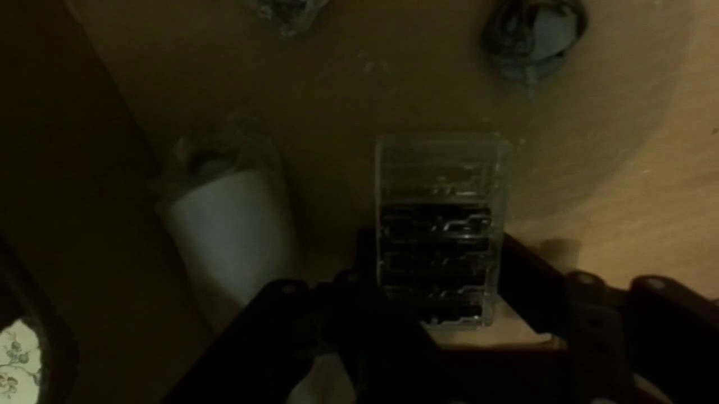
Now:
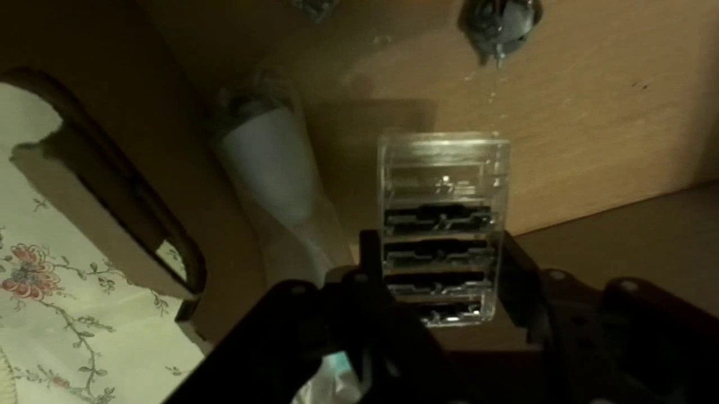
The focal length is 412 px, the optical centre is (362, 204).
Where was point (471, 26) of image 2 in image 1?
[490, 46]
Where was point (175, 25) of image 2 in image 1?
[123, 46]
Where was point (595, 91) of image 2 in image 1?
[662, 138]
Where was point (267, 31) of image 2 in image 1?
[233, 55]
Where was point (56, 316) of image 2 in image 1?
out of view
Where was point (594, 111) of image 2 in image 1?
[661, 166]
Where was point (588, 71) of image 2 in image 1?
[650, 111]
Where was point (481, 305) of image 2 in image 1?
moved
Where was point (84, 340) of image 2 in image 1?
out of view
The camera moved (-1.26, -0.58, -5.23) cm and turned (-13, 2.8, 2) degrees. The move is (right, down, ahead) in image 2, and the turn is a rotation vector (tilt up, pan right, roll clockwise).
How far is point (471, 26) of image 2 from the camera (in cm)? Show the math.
In image 1: (490, 46)
Lens distortion: small
With the camera's turn undone = (490, 46) rotated by (13, -2.8, -2) degrees = (475, -75)
Parallax in y = -75 − 26 = -101 px
Pixels from centre = -75 − 204 = -279 px
Depth = (focal length × move down − pixels from centre × move ahead) ÷ parallax = (412 × (-0.58) − (-279) × (-5.23)) ÷ (-101) = (-238.96 − 1459.17) ÷ (-101) = -1698.13 ÷ (-101) = 16.8 cm
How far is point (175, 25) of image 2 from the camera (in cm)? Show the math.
In image 1: (123, 46)
Lens distortion: small
With the camera's turn undone = (123, 46) rotated by (13, -2.8, -2) degrees = (54, -71)
Parallax in x = 54 − 175 = -121 px
Pixels from centre = 54 − 362 = -308 px
Depth = (focal length × move right − pixels from centre × move ahead) ÷ parallax = (412 × (-1.26) − (-308) × (-5.23)) ÷ (-121) = (-519.12 − 1610.84) ÷ (-121) = -2129.96 ÷ (-121) = 17.6 cm
